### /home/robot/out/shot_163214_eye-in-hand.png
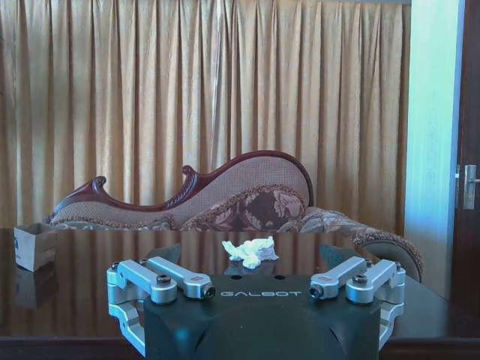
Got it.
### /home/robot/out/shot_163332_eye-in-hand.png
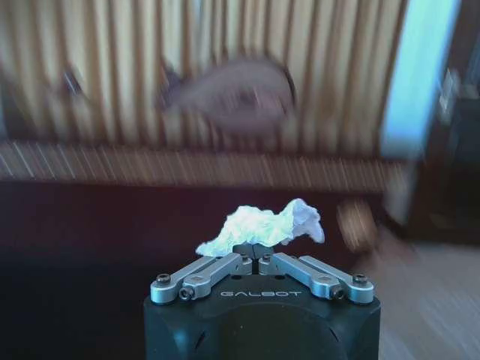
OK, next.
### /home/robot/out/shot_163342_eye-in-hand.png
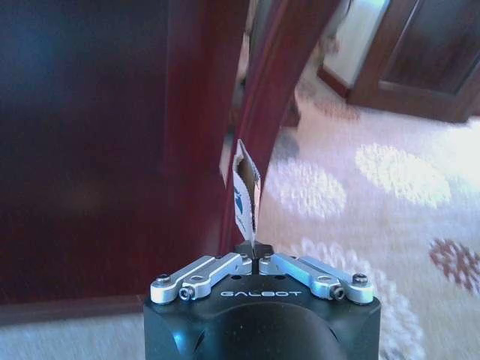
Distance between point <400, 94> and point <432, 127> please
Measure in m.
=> My estimate is 0.28 metres.
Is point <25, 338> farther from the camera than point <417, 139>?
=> nope
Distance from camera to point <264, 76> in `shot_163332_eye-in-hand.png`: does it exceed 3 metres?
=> nope
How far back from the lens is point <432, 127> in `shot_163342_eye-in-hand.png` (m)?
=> About 1.79 metres.
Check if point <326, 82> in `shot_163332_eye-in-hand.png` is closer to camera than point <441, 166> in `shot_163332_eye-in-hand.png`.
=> nope
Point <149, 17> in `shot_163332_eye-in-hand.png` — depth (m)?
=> It's roughly 1.87 metres from the lens.
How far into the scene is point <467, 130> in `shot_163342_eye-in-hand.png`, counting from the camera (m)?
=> It's about 1.86 metres away.
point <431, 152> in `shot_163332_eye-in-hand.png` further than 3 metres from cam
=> nope
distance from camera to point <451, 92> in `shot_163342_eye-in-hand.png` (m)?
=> It's roughly 1.78 metres from the lens.
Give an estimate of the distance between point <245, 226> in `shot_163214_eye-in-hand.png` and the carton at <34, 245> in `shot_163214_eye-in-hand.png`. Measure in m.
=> I'd say 1.22 metres.
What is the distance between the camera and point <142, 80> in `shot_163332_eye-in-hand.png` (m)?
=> 2.01 metres from the camera.
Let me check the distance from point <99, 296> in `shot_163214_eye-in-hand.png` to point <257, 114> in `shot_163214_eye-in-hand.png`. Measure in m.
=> Around 2.23 metres.
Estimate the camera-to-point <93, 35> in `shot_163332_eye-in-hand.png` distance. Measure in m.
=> Approximately 1.89 metres.
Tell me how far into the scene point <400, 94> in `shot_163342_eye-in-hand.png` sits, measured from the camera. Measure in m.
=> The camera is 1.79 metres from point <400, 94> in `shot_163342_eye-in-hand.png`.
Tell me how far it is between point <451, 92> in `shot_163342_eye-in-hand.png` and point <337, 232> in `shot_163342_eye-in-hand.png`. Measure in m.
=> It's about 1.48 metres.
